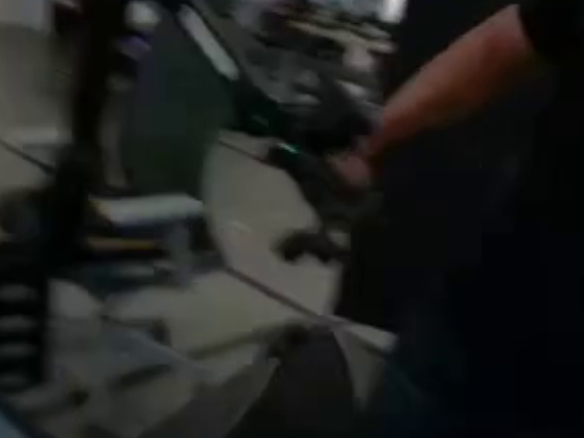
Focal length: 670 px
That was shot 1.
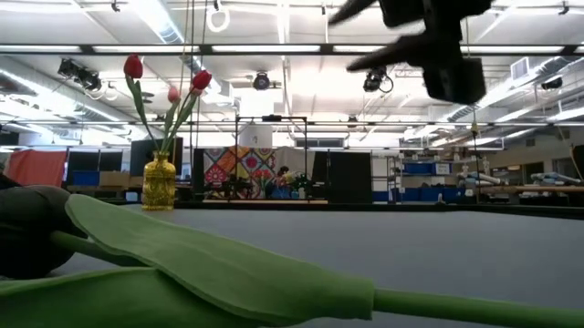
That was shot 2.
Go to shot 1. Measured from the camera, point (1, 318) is 0.94 meters away.
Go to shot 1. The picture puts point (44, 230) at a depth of 0.99 meters.
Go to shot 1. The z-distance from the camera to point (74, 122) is 0.93 meters.
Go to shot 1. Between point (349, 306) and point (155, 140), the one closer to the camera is point (155, 140).
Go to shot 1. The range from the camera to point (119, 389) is 2.10 meters.
